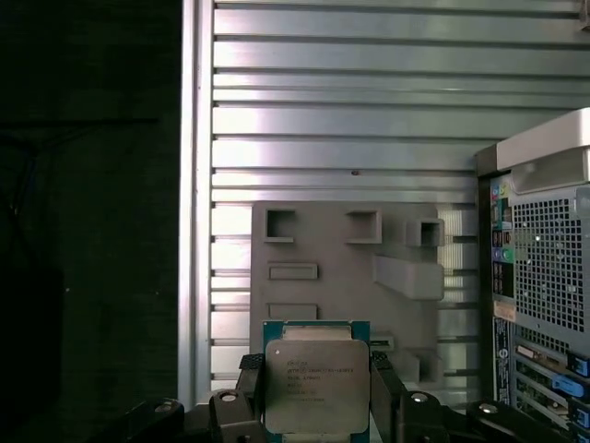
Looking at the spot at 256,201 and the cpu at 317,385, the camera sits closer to the cpu at 317,385.
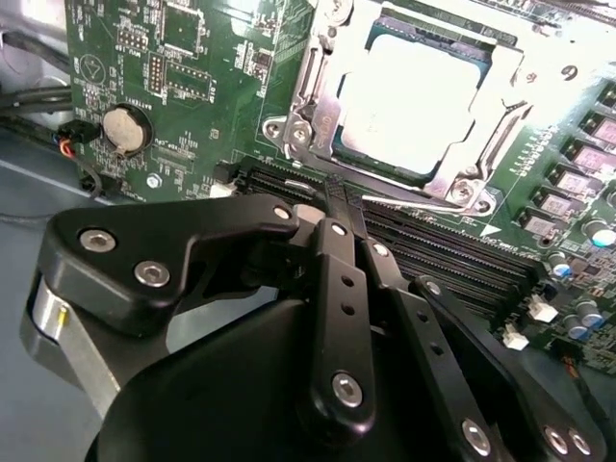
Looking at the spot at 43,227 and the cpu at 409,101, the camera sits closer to the cpu at 409,101.
